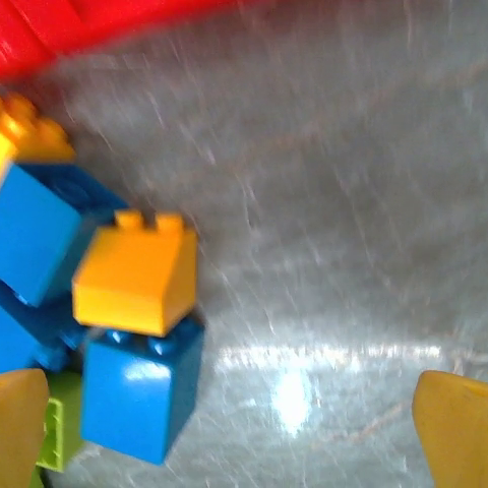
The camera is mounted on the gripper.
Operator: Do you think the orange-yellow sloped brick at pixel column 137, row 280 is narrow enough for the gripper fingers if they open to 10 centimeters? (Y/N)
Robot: Y.
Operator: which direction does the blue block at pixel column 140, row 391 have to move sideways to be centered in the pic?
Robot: right
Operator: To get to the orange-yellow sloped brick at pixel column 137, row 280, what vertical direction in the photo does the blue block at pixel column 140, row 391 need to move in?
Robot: up
